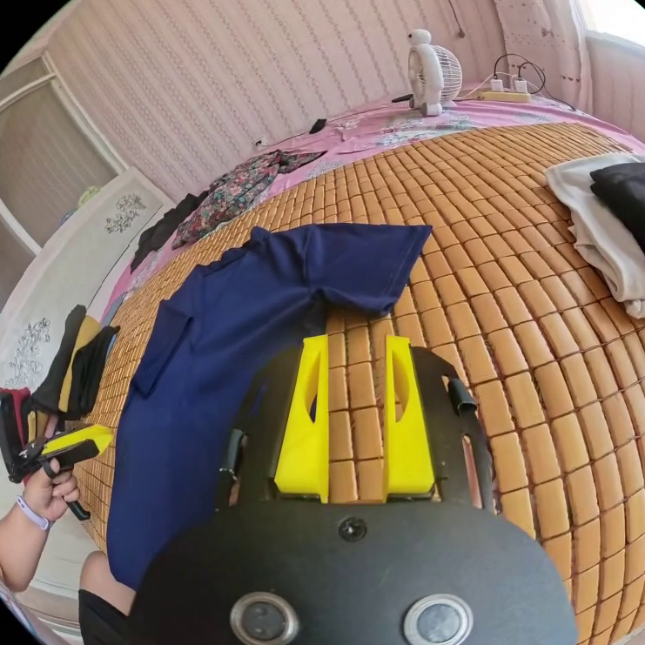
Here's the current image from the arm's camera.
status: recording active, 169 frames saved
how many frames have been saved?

169 frames have been saved.

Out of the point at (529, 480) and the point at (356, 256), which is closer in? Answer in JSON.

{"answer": "point at (529, 480)"}

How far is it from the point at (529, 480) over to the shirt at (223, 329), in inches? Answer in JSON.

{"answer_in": 14.3}

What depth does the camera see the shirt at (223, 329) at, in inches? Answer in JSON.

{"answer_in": 13.0}

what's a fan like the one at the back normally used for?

blowing air to cool people

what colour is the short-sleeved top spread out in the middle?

navy blue

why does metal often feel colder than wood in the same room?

metal conducts heat away from your skin faster than wood does.

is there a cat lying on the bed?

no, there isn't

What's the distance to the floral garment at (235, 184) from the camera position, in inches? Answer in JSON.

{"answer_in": 25.3}

